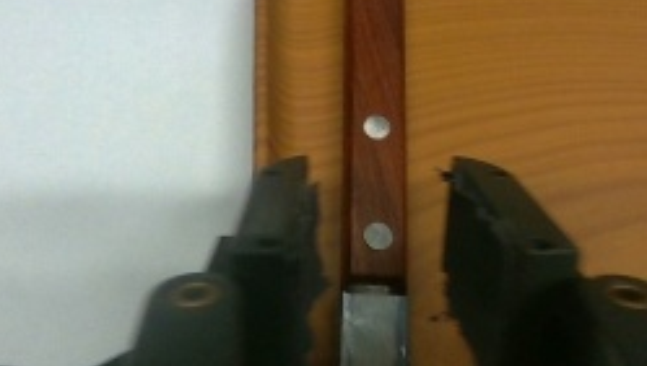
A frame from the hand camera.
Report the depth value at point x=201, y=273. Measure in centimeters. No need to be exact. 7
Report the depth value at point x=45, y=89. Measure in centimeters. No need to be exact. 15
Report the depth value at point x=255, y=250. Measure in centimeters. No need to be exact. 8
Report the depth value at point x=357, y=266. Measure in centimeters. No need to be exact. 11
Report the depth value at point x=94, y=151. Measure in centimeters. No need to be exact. 14
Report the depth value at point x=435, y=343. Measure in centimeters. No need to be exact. 12
